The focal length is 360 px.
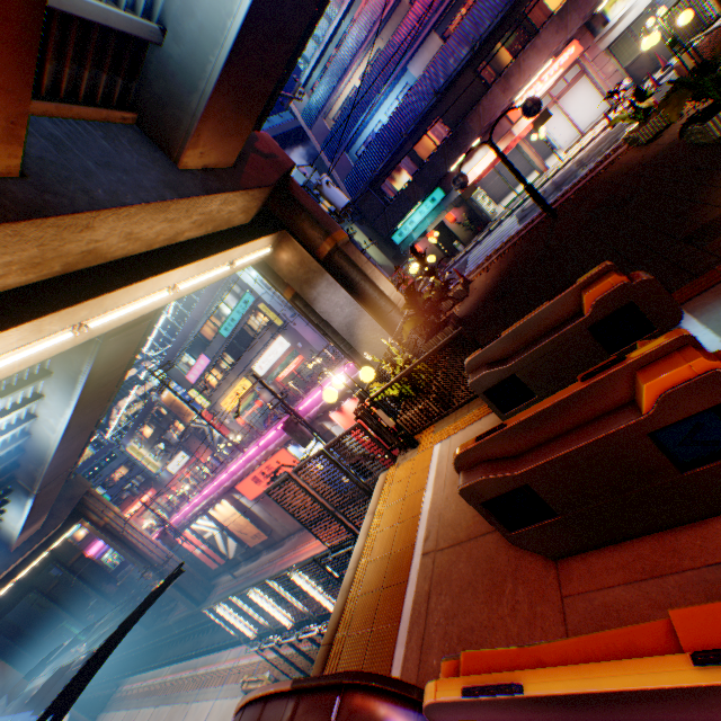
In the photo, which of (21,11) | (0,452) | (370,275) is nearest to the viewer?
(21,11)

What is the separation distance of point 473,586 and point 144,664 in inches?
1893

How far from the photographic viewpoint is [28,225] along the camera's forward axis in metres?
5.14

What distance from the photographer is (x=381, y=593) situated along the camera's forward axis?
453 centimetres

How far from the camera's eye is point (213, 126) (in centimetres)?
802

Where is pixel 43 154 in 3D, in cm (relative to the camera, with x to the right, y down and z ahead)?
(-517, -335, 588)

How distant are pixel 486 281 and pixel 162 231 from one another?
962 centimetres

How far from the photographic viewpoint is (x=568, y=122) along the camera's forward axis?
22.0 metres

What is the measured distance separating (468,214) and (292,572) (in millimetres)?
22456

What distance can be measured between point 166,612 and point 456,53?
54566 millimetres

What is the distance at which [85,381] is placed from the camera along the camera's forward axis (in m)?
13.2

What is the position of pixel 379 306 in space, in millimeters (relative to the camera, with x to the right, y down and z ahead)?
(697, -2007, 13523)

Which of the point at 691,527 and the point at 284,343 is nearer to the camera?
the point at 691,527

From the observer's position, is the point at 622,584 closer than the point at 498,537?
Yes

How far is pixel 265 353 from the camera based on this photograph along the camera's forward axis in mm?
33719

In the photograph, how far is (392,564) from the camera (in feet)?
15.7

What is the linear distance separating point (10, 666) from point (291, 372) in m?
32.2

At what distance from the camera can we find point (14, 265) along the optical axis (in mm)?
5461

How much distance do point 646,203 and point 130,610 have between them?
53.4 m

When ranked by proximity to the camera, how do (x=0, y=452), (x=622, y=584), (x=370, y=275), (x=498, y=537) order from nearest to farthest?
(x=622, y=584) → (x=498, y=537) → (x=370, y=275) → (x=0, y=452)

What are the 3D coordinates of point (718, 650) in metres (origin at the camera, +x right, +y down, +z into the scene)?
(1.10, 0.90, 1.11)

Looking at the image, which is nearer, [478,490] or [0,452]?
[478,490]

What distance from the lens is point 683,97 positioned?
665cm
